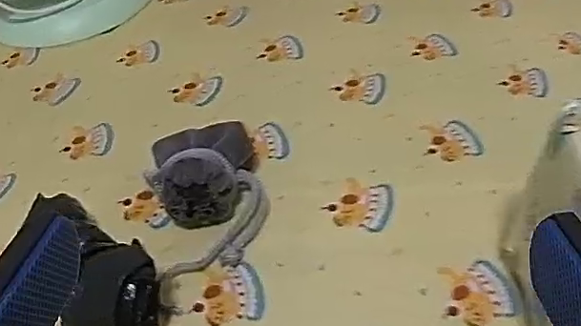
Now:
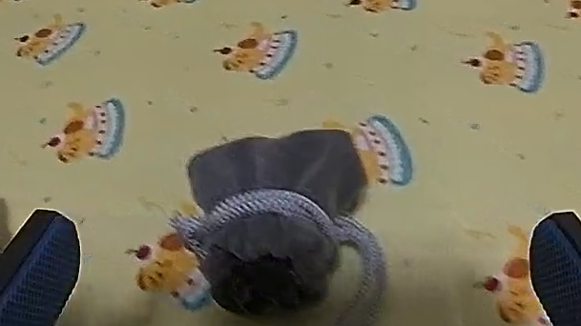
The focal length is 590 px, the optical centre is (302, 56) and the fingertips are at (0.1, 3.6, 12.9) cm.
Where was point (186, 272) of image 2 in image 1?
[153, 210]
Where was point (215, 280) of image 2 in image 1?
[167, 202]
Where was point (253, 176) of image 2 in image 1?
[187, 146]
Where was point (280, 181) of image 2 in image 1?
[202, 145]
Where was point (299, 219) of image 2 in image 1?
[212, 162]
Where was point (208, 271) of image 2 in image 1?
[163, 199]
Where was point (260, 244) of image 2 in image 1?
[190, 177]
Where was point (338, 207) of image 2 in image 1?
[238, 165]
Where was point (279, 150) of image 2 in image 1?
[203, 134]
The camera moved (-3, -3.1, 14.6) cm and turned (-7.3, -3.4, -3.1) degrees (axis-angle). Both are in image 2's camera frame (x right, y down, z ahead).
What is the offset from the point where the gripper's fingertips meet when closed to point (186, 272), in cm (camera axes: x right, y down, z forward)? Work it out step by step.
Same point in image 1: (153, 210)
Lens distortion: large, but it has little effect on this depth
Without the rotation = (153, 210) rotated by (7.3, 3.4, 3.1) degrees = (187, 123)
Shift in y = 123 − 272 = -149 px
Pixels from centre = 123 − 56 = 67 px
Depth = (focal length × move down − pixels from centre × move ahead) ÷ shift = (590 × (-3.1) − 67 × 14.6) ÷ (-149) = (-1829 − 978.2) ÷ (-149) = -2807.2 ÷ (-149) = 18.8 cm
Right of the camera ≈ -4.0 cm
Down from the camera ≈ 7.4 cm
From the fingertips = (right, down, depth) − fingertips = (-4.0, 7.4, 18.8) − (0.1, 3.6, 12.9) = (-4.1, 3.8, 5.9) cm
Between the fingers? no
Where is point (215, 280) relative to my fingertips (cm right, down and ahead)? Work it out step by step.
Same point in image 1: (167, 202)
Lens distortion: large, but it has little effect on this depth
Without the rotation = (167, 202) rotated by (7.3, 3.4, 3.1) degrees = (201, 117)
Shift in y = 117 − 280 = -163 px
Pixels from centre = 117 − 56 = 61 px
Depth = (focal length × move down − pixels from centre × move ahead) ÷ shift = (590 × (-3.1) − 61 × 14.6) ÷ (-163) = (-1829 − 890.6) ÷ (-163) = -2719.6 ÷ (-163) = 16.7 cm
Right of the camera ≈ -2.6 cm
Down from the camera ≈ 6.8 cm
From the fingertips = (right, down, depth) − fingertips = (-2.6, 6.8, 16.7) − (0.1, 3.6, 12.9) = (-2.7, 3.2, 3.8) cm
Between the fingers? no
